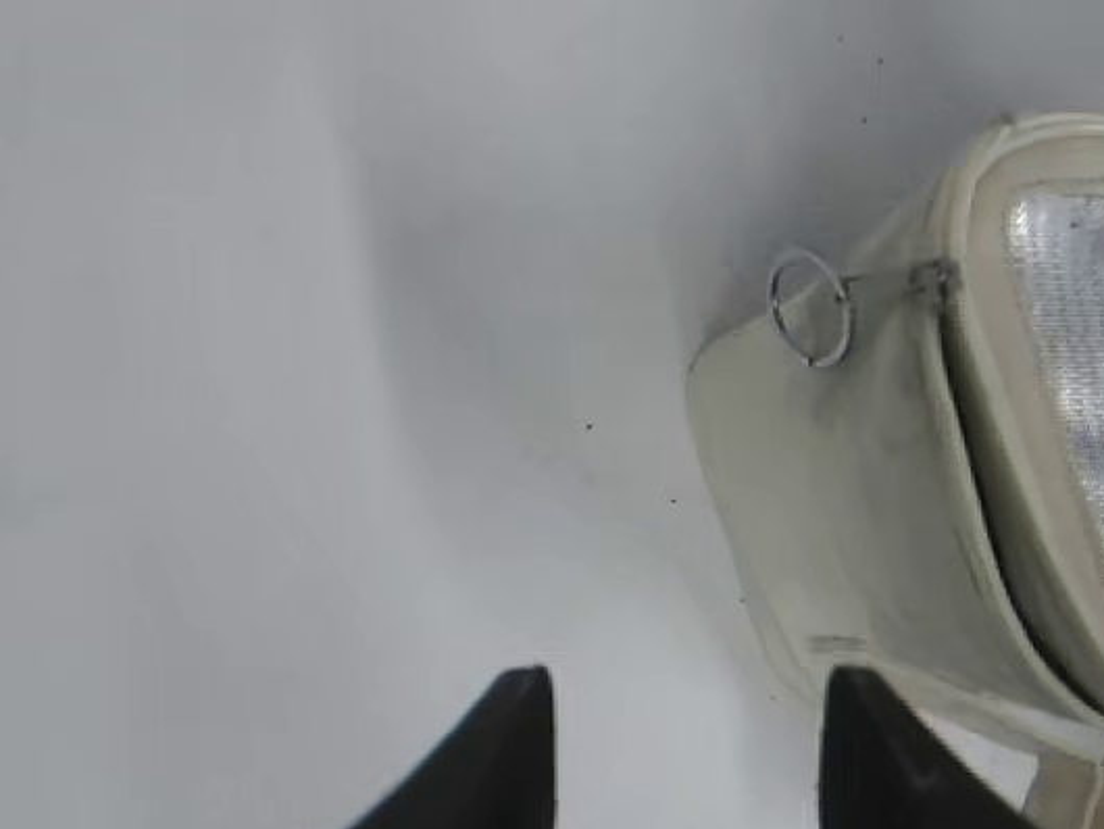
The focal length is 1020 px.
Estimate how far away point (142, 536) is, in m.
0.28
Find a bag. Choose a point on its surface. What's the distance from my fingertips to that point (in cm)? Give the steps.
Where the fingertips would meet: pixel (690, 768), depth ≈ 12.0 cm
Bag: pixel (1021, 463), depth ≈ 21.3 cm
Ahead = object depth − fingertip depth = 21.3 − 12.0 = 9.3 cm
Right of the fingertips ≈ 7.1 cm
Down from the fingertips ≈ -3.6 cm
Straight-line distance = √(ahead² + right² + down²) = √(9.3² + 7.1² + (-3.6)²) = 12.2 cm
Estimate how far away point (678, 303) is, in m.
0.35
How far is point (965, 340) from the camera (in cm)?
21.6
